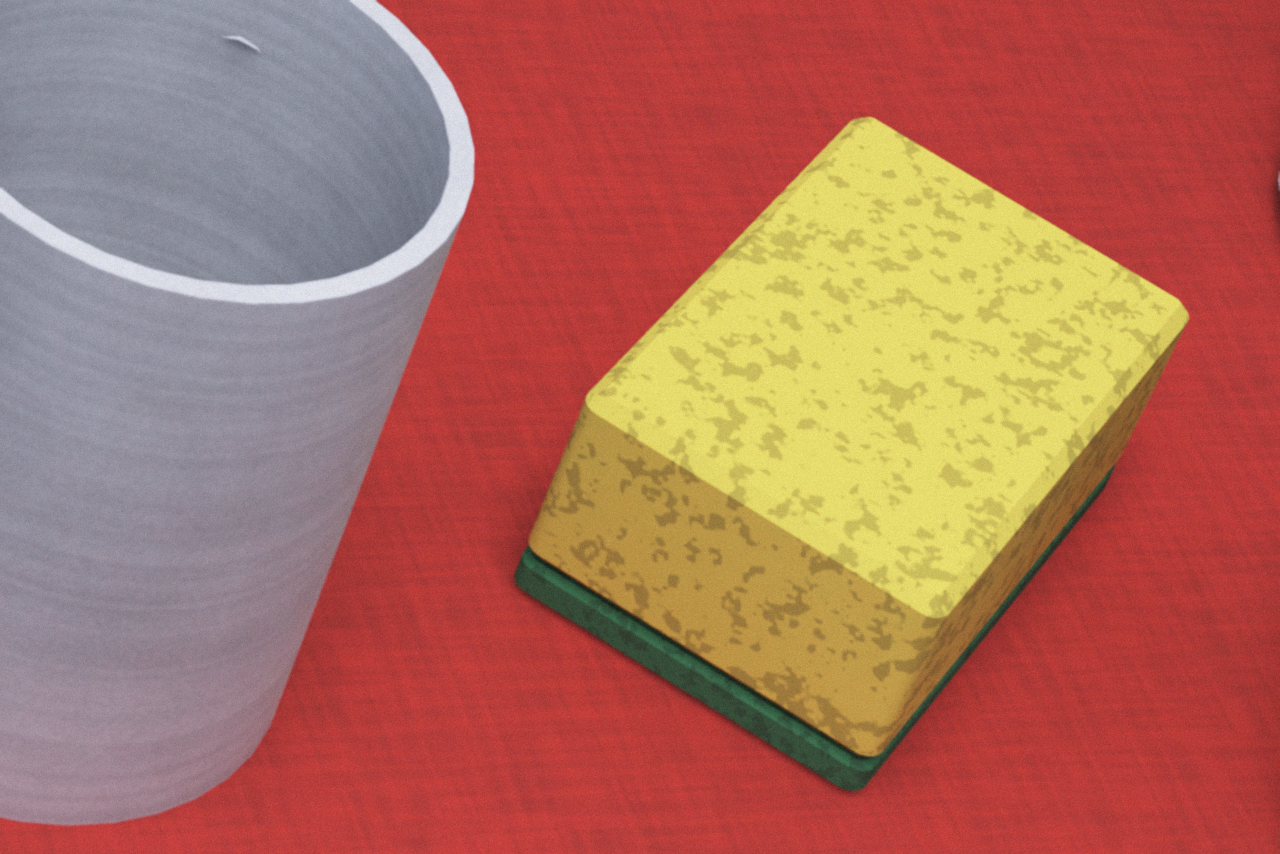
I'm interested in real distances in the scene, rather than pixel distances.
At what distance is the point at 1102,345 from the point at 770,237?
1.92 inches

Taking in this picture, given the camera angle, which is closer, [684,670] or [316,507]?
[316,507]

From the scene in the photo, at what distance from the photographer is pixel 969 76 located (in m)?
0.89

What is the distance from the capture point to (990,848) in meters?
0.77

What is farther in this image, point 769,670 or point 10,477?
point 769,670

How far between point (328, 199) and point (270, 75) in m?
0.02

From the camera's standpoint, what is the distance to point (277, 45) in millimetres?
716

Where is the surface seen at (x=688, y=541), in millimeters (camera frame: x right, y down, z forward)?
(6, 15, 756)

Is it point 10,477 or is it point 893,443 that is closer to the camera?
point 10,477

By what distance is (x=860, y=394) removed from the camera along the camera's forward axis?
2.520ft

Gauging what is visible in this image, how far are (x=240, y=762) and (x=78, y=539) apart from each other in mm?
61

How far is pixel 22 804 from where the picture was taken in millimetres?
714

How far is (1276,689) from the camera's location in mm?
808

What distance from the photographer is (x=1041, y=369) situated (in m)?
0.78

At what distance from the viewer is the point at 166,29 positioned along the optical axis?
28.23 inches

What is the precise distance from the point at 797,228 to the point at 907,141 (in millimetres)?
30

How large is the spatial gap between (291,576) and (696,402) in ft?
0.25

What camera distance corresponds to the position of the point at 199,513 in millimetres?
684

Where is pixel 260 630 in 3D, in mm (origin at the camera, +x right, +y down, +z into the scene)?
(-47, 25, 709)

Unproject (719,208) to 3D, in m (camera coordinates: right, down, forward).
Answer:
(0.012, -0.033, 0.849)

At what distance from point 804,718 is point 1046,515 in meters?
0.05
